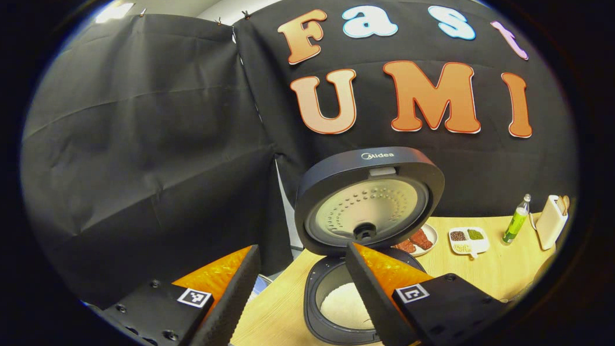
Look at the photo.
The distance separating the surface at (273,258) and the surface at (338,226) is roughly 116.0 cm.
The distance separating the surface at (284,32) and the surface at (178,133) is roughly 74.4 cm.
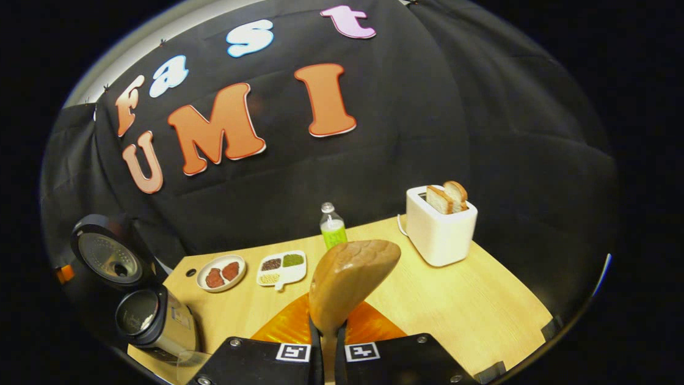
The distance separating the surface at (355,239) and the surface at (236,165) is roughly 51.4 cm.
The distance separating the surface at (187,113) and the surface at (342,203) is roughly 72.3 cm.
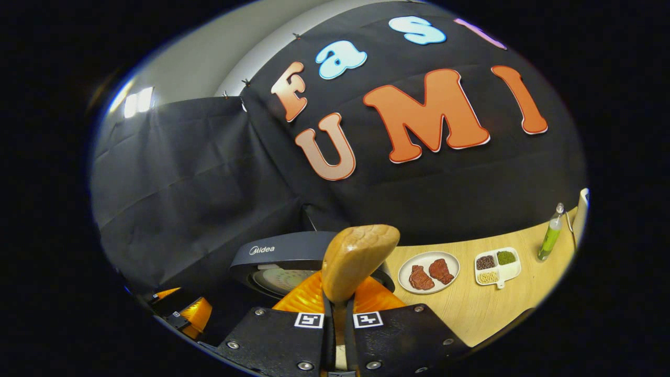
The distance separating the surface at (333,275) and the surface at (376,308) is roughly 3.8 cm.
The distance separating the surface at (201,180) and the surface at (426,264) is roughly 102.2 cm.
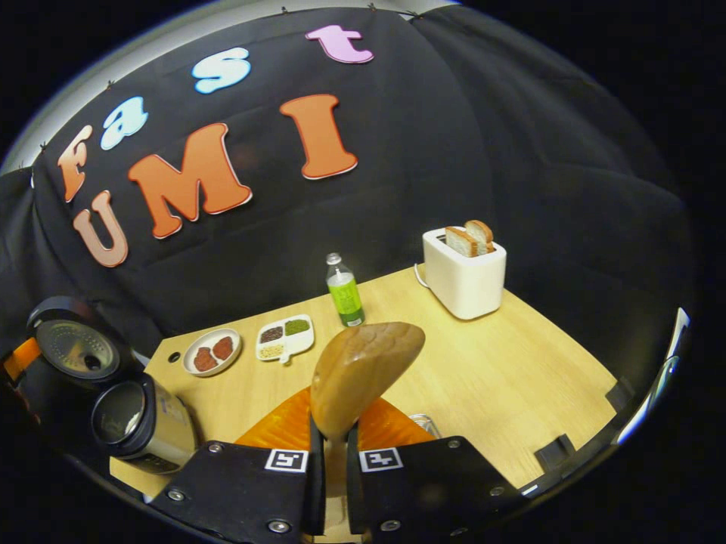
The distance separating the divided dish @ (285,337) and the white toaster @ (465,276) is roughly 46.1 cm.
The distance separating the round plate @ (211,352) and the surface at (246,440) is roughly 64.2 cm.
